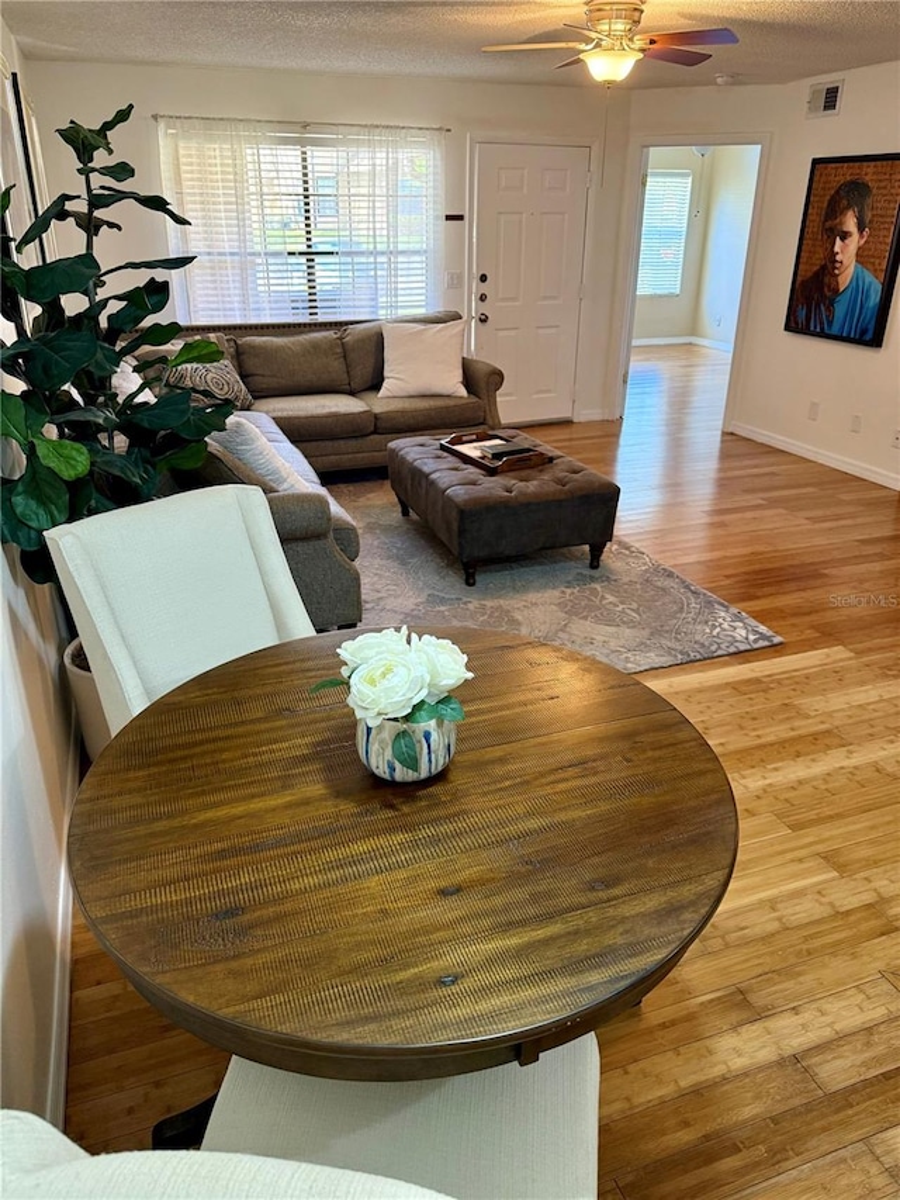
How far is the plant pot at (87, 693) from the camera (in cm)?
231.1
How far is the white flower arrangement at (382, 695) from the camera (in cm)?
123.7
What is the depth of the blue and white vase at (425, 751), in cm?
130.4
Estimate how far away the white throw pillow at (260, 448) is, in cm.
316.2
